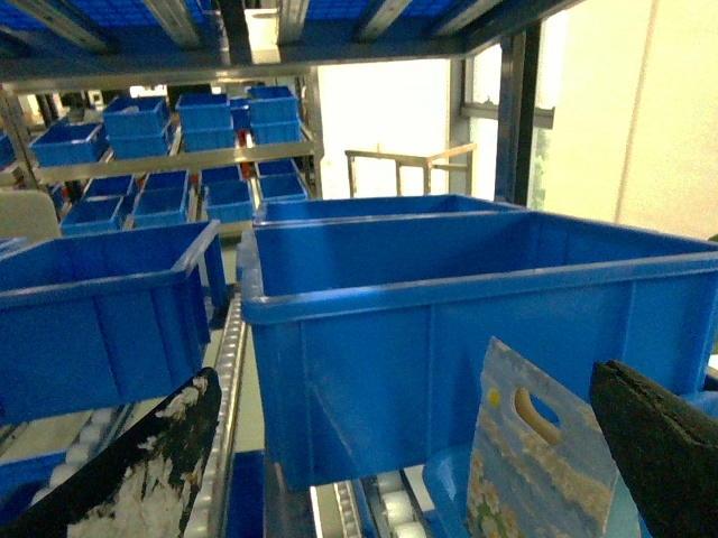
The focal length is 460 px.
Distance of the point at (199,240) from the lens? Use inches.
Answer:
28.3 inches
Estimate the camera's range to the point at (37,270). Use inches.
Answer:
30.9 inches
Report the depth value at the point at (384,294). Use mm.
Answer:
327 millimeters
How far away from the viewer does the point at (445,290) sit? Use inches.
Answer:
13.3 inches
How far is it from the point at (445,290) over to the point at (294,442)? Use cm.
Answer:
16.8 centimeters
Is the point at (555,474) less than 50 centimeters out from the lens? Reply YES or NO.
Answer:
YES
